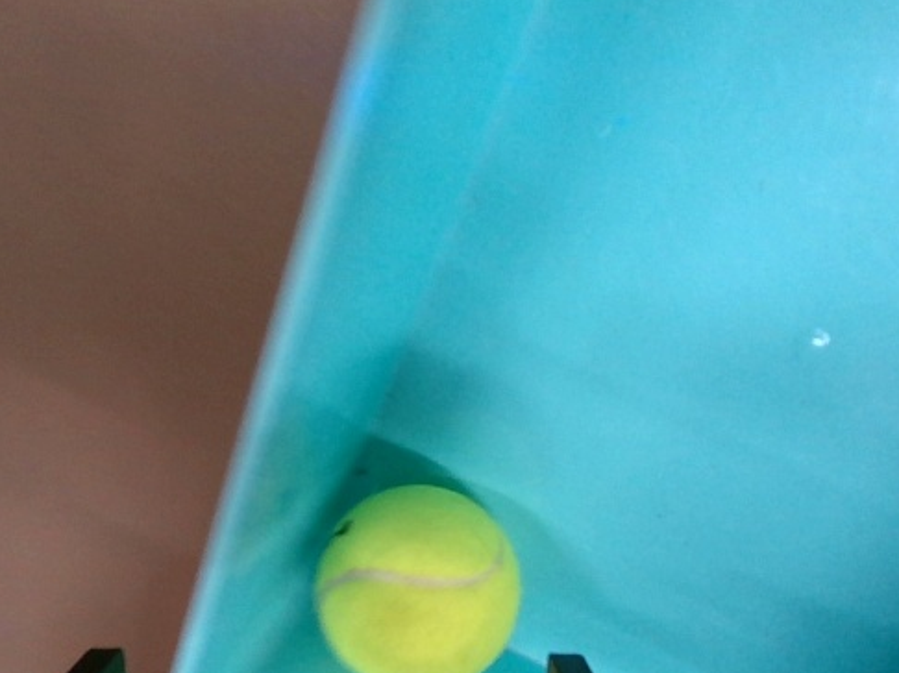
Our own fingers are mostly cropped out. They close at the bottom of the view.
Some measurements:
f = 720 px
In order to align with the tennis ball, should the arm translate left or right? Answer in a sentence.
Pretty sure it's right.

how much distance between gripper fingers and the blue bin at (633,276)
Answer in a sentence.
I'd put it at 152 millimetres.

gripper pushed 200 millimetres where it points... still short of the tennis ball?
no

